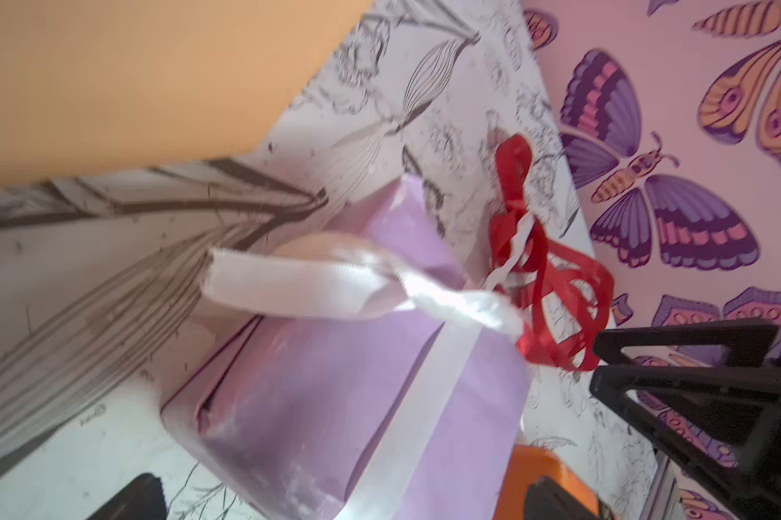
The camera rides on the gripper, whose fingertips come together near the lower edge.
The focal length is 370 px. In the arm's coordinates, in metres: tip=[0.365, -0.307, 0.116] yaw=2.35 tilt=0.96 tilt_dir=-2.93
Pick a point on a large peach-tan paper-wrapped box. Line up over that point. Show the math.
Large peach-tan paper-wrapped box: pixel (36, 77)
Going straight down, the gripper lands at: (299, 483)
Error right in the picture ≈ -0.081 m
Error up in the picture ≈ 0.099 m
Picture right, in the arm's axes = (cos(yaw), sin(yaw)) = (cos(2.35), sin(2.35)) = (-0.703, 0.711)
Picture up, in the arm's axes = (-sin(yaw), cos(yaw)) = (-0.711, -0.703)
Move = error right × picture right + error up × picture up = -0.081 × (-0.703, 0.711) + 0.099 × (-0.711, -0.703) = (-0.013, -0.127) m
Goal = tip + move = (0.365, -0.307) + (-0.013, -0.127) = (0.352, -0.434) m
Distance to move = √((-0.013)² + (-0.127)²) = 0.128 m
Lined up before the move (within 0.02 m)? 0.128 ≥ 0.02, so no
